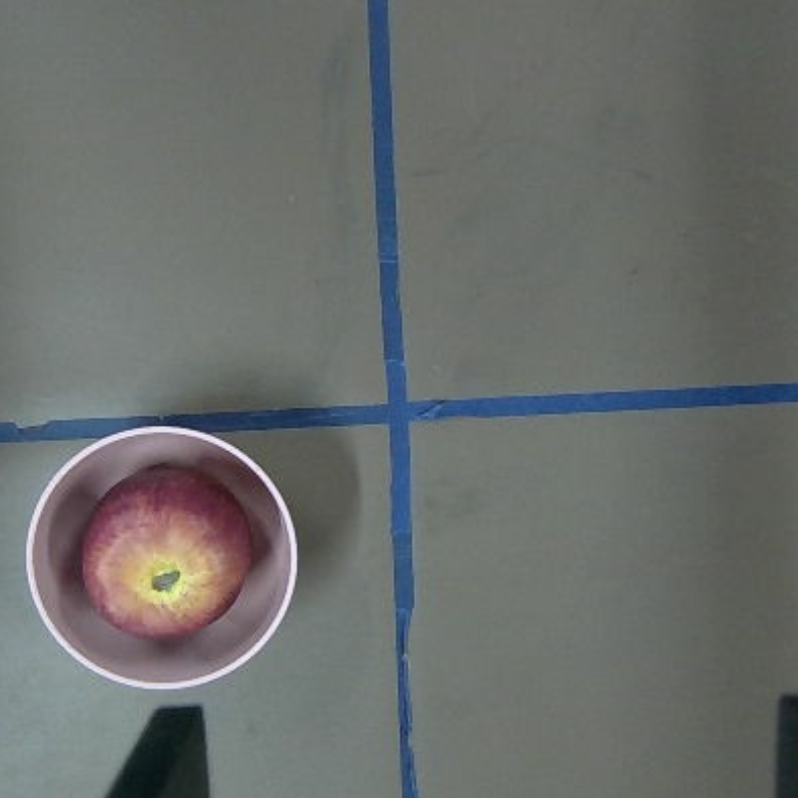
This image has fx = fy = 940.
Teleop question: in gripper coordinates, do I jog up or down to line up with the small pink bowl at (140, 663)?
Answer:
down
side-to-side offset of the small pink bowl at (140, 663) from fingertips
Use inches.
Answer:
left: 5.6 inches
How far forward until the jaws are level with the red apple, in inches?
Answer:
9.8 inches
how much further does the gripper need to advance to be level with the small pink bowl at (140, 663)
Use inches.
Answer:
10.3 inches
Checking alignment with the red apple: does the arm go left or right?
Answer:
left
